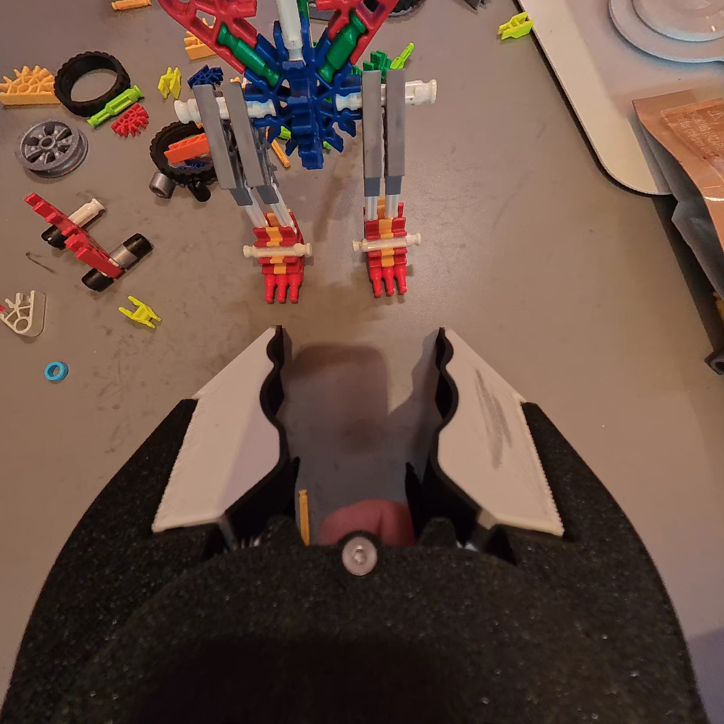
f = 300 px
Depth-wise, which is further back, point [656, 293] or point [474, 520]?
point [656, 293]
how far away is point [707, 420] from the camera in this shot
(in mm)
138
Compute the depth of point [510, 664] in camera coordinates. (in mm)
40
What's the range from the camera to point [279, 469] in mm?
70
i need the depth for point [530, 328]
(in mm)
152
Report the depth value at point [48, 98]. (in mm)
191
